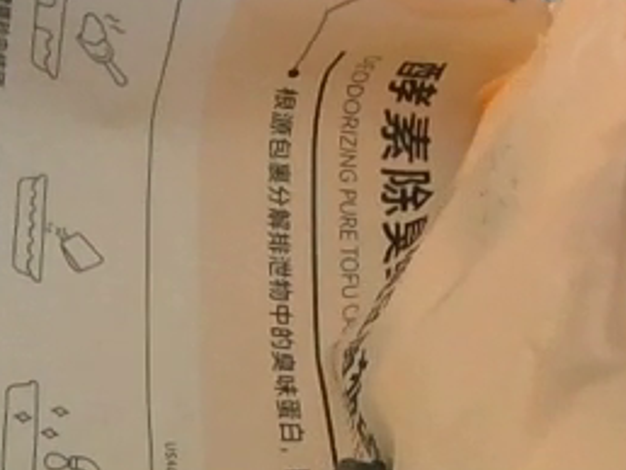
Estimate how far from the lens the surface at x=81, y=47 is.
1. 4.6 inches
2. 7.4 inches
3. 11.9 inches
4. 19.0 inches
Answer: 2
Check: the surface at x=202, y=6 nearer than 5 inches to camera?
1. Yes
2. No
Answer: 2
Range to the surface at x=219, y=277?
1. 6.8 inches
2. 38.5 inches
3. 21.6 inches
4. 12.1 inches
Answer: 1
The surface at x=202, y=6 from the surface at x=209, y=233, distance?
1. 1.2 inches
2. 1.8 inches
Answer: 2
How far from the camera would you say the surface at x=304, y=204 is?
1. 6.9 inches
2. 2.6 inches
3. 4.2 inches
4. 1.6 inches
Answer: 1
